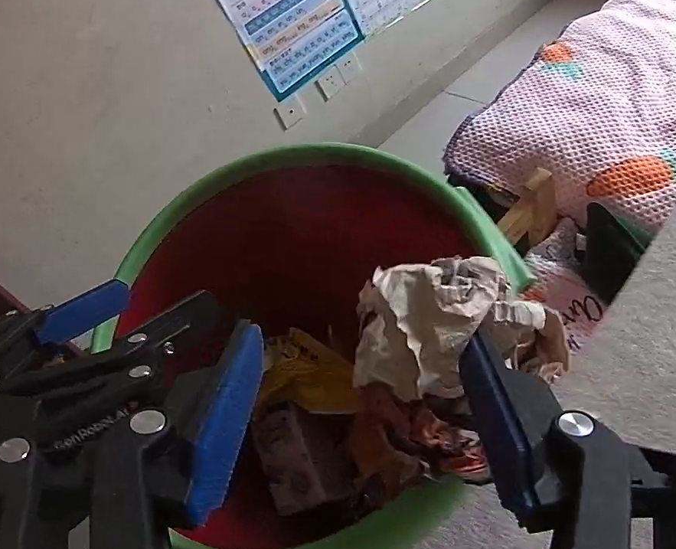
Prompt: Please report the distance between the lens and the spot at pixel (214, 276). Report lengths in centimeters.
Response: Approximately 33.0 centimeters

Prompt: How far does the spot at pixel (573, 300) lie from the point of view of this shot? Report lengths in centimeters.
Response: Approximately 65.4 centimeters

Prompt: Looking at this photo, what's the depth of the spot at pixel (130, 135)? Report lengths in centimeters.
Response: Approximately 121.4 centimeters

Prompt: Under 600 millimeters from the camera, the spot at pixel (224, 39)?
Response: No

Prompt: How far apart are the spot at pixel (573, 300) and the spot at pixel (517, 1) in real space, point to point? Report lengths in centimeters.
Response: Approximately 179.8 centimeters

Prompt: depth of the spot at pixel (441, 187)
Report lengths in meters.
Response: Approximately 0.237 meters

